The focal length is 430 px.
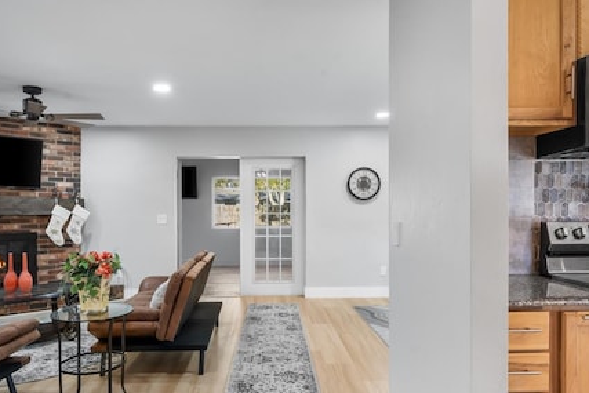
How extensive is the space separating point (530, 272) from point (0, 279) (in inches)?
215

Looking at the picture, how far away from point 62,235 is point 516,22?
5744 mm

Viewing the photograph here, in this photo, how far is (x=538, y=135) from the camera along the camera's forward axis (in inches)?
93.3

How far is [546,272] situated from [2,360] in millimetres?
3347

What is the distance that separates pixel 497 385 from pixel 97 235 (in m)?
5.98

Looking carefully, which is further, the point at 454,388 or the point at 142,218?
the point at 142,218

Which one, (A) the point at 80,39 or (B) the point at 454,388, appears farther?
(A) the point at 80,39

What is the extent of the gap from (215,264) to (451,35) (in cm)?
898

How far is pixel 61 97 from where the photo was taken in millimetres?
4679

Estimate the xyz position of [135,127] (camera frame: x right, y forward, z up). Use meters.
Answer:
(-2.34, 6.35, 1.00)

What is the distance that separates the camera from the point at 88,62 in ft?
11.9

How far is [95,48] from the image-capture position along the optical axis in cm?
334

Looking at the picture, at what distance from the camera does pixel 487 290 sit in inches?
58.9

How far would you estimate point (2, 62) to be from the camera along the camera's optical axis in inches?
142

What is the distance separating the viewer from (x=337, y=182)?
21.2 ft

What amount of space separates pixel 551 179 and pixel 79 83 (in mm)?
4048

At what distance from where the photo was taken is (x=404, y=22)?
2.28m

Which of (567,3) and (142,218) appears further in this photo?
(142,218)

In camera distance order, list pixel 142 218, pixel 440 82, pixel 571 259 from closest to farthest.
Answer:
pixel 440 82 → pixel 571 259 → pixel 142 218

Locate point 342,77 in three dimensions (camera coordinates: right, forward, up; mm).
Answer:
(440, 4110, 1090)

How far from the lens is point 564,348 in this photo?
1.76m

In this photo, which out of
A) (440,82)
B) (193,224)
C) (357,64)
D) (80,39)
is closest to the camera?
(440,82)

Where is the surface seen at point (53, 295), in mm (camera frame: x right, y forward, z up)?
(-2313, 3991, -952)
